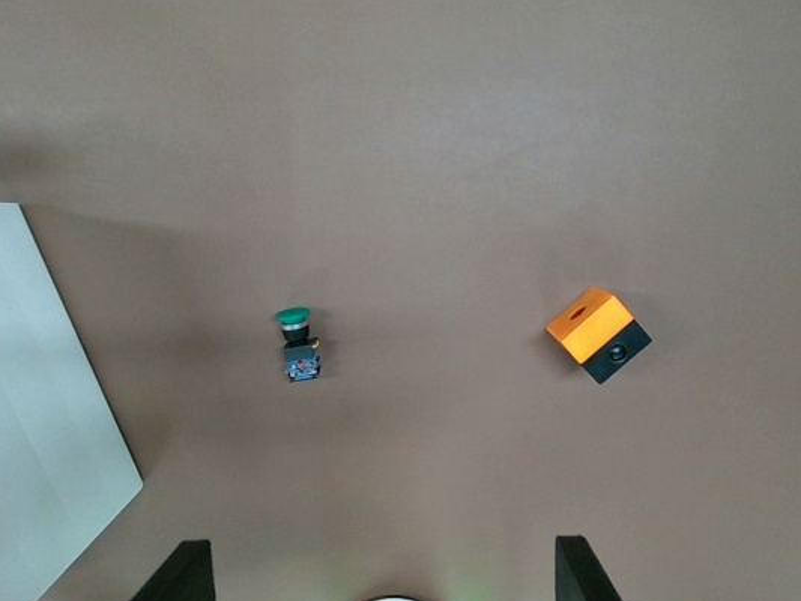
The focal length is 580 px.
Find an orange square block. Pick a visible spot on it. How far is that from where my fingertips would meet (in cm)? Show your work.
Where the fingertips would meet: at (384, 547), depth ≈ 16.4 cm
Orange square block: at (594, 317), depth ≈ 59.4 cm
Forward = object depth − fingertip depth = 59.4 − 16.4 = 43.0 cm
Right of the fingertips ≈ 18.7 cm
Down from the fingertips ≈ -7.8 cm
Total distance = √(forward² + right² + down²) = √(43.0² + 18.7² + (-7.8)²) = 47.5 cm
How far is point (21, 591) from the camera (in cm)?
47.7
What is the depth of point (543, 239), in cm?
65.0
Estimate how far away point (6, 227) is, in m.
0.60
